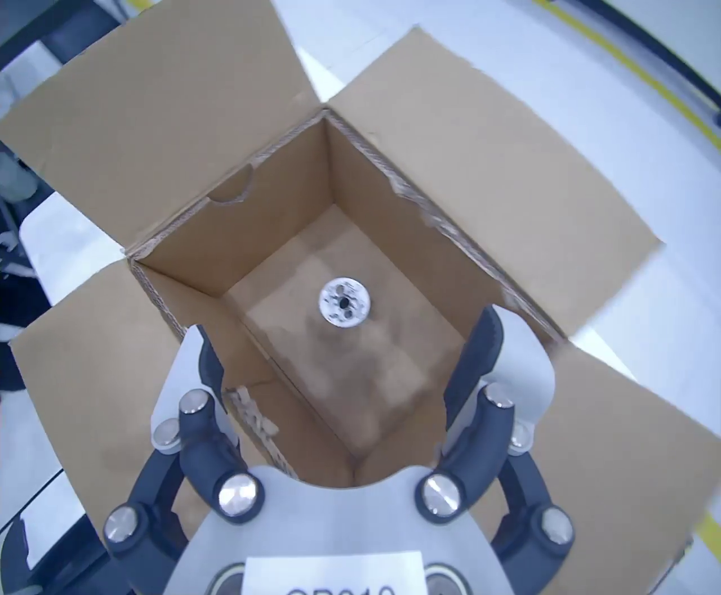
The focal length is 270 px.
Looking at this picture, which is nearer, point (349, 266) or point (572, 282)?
point (572, 282)

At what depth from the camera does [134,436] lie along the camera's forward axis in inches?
7.45

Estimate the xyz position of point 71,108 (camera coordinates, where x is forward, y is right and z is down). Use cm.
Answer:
(17.0, -20.2, -13.1)

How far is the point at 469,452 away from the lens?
67mm

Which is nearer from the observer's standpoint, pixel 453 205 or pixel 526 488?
pixel 526 488

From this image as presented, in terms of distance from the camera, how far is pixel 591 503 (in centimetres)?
17.0

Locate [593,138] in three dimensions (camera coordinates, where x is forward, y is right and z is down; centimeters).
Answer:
(117.7, 109.0, -71.7)

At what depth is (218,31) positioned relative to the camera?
0.627 ft

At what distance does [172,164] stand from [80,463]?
23.7cm

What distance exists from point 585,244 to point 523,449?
0.731ft

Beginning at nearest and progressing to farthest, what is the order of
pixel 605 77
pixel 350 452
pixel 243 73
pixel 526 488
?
pixel 526 488, pixel 243 73, pixel 350 452, pixel 605 77

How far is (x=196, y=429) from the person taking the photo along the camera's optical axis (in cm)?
7.2

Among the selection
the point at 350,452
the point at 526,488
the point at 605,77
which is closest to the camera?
the point at 526,488

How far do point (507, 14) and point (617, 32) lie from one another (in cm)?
65.6

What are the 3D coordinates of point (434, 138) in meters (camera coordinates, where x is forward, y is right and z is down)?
(0.245, 0.071, -0.141)

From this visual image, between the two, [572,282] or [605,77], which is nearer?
[572,282]

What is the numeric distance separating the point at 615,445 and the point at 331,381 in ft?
0.909

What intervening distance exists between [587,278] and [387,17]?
5.878 ft

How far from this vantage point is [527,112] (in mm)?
242

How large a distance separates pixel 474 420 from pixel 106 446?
0.252m

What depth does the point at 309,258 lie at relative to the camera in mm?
387

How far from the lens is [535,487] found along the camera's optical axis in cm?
7.3

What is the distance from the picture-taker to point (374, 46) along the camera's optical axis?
1262 mm
